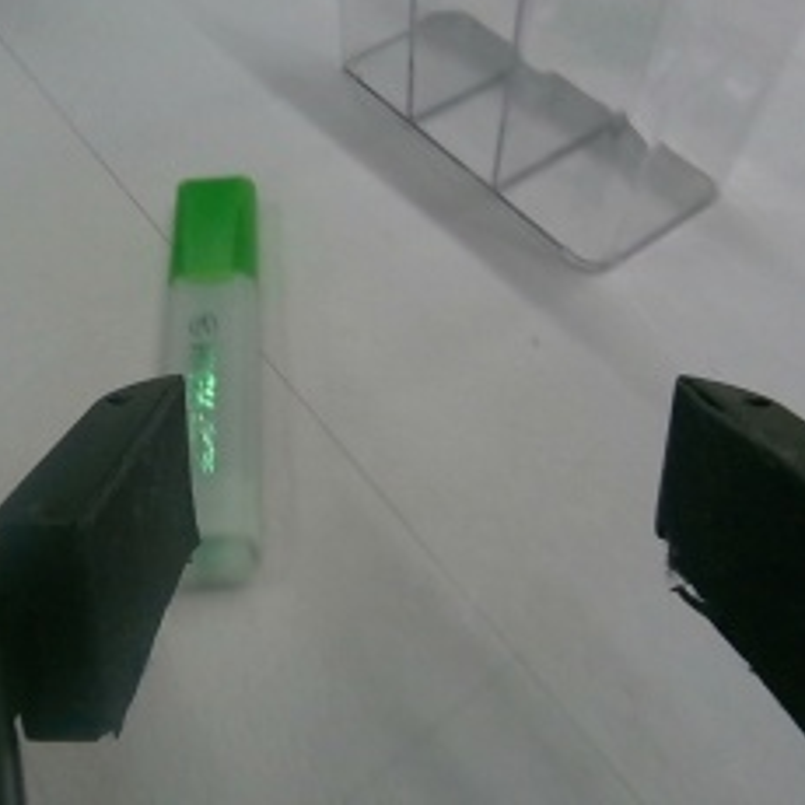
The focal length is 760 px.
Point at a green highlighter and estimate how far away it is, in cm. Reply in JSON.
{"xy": [215, 351], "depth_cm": 18.9}
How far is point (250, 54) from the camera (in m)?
0.281
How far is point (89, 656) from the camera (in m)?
0.069
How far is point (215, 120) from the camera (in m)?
0.261
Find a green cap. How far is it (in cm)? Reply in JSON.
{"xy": [215, 253], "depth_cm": 20.6}
